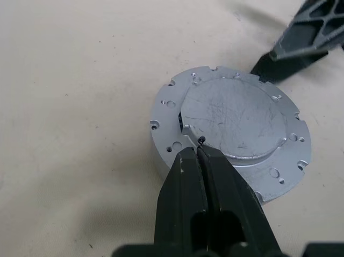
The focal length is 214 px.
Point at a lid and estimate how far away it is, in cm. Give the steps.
Location: (237, 118)
Endpoints: (155, 98), (310, 160)
Apparent size = √((310 - 155)² + (160 - 98)²) = 167 px
Physical size ≈ 9.1 cm
Depth = focal length · physical size / apparent size = 214 · 9.1 / 167 = 11.7 cm
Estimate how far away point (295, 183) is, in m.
0.105
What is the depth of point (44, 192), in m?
0.111
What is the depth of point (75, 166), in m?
0.120
